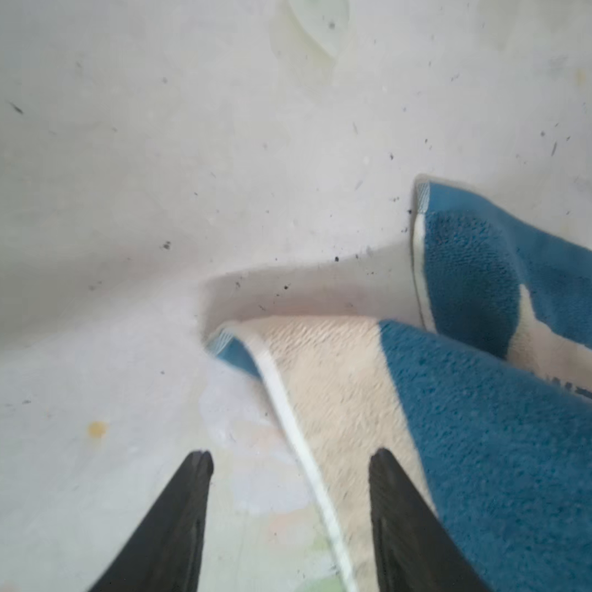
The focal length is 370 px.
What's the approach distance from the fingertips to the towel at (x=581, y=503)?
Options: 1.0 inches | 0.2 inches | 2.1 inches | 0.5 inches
1.0 inches

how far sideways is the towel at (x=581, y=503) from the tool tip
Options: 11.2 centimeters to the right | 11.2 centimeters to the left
11.2 centimeters to the right

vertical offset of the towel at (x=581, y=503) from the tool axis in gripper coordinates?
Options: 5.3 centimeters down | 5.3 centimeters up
5.3 centimeters down

